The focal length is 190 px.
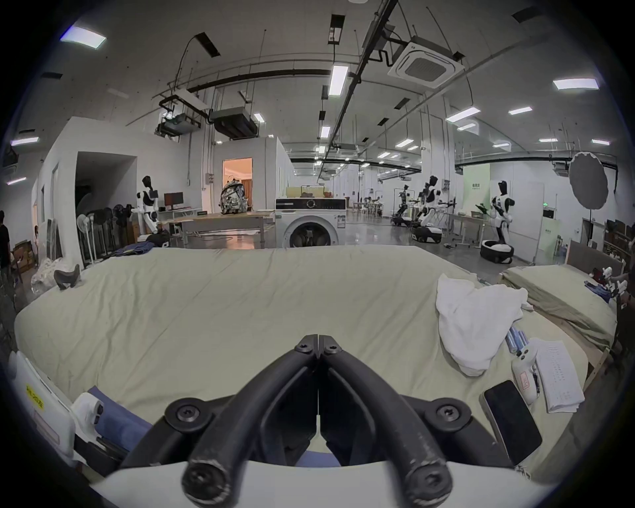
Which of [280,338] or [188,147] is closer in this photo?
[280,338]

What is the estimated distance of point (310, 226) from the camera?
156.1 centimetres

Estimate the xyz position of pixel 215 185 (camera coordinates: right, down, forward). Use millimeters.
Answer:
(-3652, -2464, 5793)

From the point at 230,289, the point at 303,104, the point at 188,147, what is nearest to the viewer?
the point at 230,289

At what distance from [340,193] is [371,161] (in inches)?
78.72

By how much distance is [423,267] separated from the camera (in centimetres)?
71.5

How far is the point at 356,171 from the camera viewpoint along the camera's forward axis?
278.46 inches

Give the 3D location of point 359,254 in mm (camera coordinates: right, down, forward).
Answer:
(204, 2, 889)

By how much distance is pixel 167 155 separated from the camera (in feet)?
13.11

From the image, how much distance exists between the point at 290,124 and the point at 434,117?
5.86 metres

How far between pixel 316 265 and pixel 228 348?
49.0 centimetres

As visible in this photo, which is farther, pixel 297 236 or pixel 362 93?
pixel 362 93

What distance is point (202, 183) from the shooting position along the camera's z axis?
5149 mm

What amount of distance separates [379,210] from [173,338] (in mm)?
7390

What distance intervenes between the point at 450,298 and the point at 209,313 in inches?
25.74

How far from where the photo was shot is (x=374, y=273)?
25.94 inches

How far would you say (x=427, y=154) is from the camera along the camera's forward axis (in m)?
5.34

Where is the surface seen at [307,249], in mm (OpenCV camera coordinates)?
(-50, -22, 969)

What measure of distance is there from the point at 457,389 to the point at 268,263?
0.73 metres

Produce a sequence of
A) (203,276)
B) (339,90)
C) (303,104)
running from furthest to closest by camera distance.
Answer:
(303,104) > (339,90) > (203,276)

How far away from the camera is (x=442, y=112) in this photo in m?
4.53

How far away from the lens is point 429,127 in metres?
4.88

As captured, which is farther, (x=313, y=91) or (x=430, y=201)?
(x=313, y=91)
